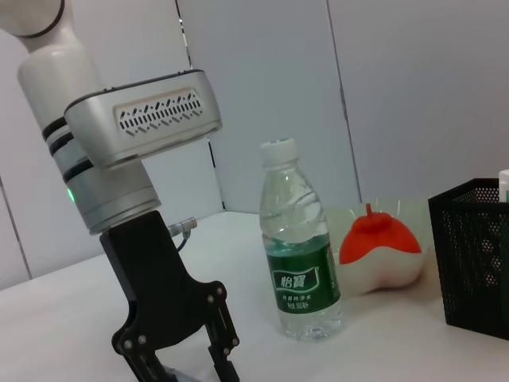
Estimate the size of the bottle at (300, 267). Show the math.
Physical span ~ 17.5 cm
Edge pixels: (278, 141), (314, 339)
Span in pixels = sqrt((314 - 278)**2 + (339 - 141)**2) = 201 px
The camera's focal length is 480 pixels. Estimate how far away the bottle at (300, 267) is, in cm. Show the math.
Depth = focal length * physical span / span in pixels = 480 * 17.5 / 201 = 41.8 cm
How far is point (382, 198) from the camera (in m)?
0.64
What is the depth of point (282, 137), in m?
0.83
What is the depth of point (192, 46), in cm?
97.3
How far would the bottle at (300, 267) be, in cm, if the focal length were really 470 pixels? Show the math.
Depth = focal length * physical span / span in pixels = 470 * 17.5 / 201 = 40.9 cm
